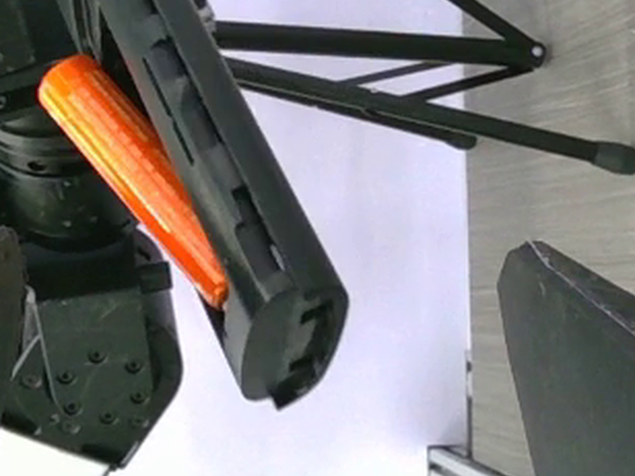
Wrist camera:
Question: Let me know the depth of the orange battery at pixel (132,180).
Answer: Approximately 12.1cm.

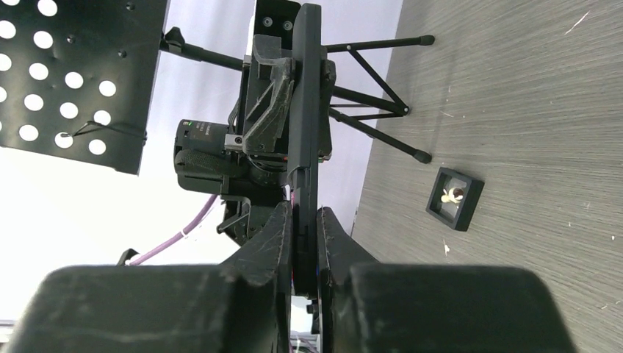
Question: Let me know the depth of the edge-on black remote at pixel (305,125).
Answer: Approximately 14.4cm.

